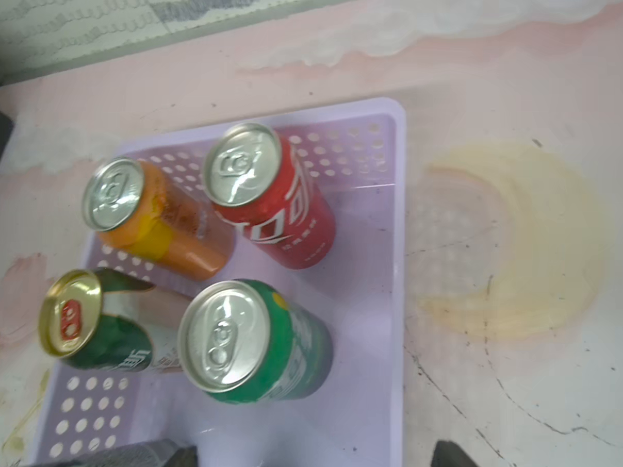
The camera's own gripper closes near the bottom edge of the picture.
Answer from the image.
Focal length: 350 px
> If the gripper moves 0.26 metres in the direction it points, is it still short of the lavender basket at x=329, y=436, or not? True or false?
false
> If the gripper moves 0.08 metres in the direction it points, is it still short of the orange can at x=150, y=219, or not? True or false?
true
> If the gripper moves 0.07 metres in the direction it points, is it still short of the red can at x=264, y=194, or not? True or false?
true
> If the gripper moves 0.04 metres in the direction it points, is it still short of the bright green can at x=253, y=342, or not? True or false?
true
